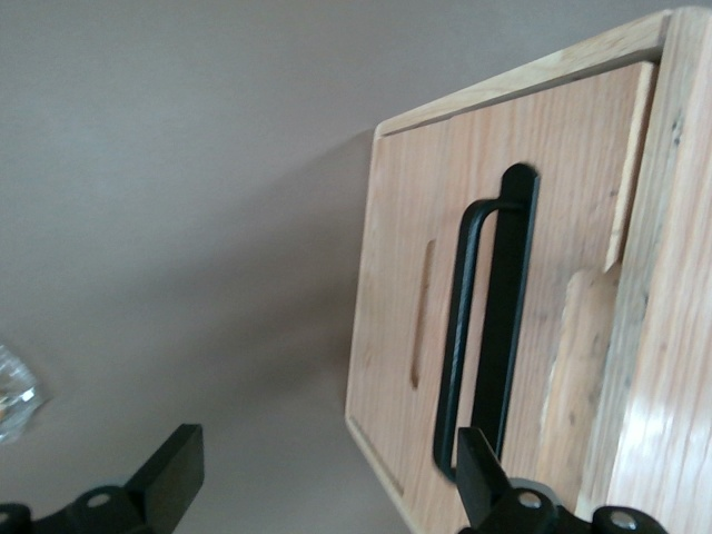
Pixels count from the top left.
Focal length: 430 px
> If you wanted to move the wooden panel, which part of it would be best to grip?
Handle
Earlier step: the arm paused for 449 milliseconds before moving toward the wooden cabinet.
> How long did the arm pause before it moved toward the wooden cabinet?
It paused for 449 milliseconds.
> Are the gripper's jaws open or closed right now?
The gripper is open.
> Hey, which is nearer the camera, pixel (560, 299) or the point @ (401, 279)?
pixel (560, 299)
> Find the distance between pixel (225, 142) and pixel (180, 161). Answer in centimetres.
4.5
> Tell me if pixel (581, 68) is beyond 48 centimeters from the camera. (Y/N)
N
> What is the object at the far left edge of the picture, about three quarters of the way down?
Something shiny and clear, like crinkled plastic
